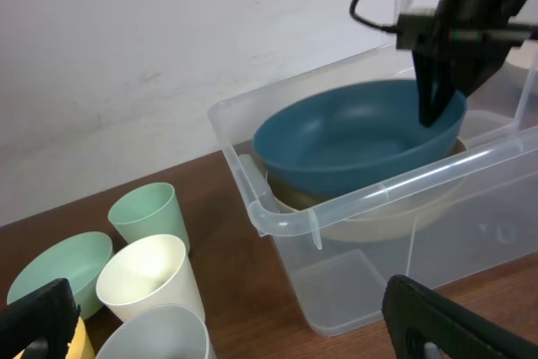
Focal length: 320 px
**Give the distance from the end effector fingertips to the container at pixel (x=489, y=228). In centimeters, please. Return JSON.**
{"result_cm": 23.7}

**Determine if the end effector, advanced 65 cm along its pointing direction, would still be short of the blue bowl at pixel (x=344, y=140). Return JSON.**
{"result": false}

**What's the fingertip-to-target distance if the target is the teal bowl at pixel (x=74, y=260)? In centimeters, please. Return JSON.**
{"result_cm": 38.5}

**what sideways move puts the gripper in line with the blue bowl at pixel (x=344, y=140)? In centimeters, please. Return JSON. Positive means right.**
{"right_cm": 13.5}

